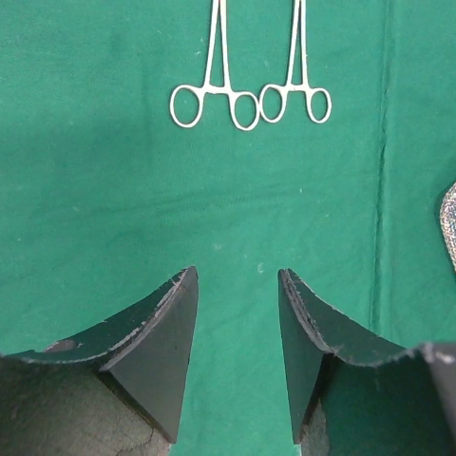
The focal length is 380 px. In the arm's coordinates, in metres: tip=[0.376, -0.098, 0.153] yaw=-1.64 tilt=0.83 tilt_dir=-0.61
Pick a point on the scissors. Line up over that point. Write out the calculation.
Scissors: at (208, 87)
Where the gripper would land: (152, 222)
Error right in the picture ≈ 0.042 m
Error up in the picture ≈ 0.094 m
Picture right, in the arm's axes = (cos(yaw), sin(yaw)) = (cos(-1.64), sin(-1.64)) = (-0.069, -0.998)
Picture up, in the arm's axes = (-sin(yaw), cos(yaw)) = (0.998, -0.069)
Move = error right × picture right + error up × picture up = 0.042 × (-0.069, -0.998) + 0.094 × (0.998, -0.069) = (0.091, -0.048) m
New position = tip + move = (0.376, -0.098) + (0.091, -0.048) = (0.467, -0.146) m
Length of the move = √(0.091² + (-0.048)²) = 0.103 m
Lined up already (within 0.02 m)? 0.103 ≥ 0.02, so no
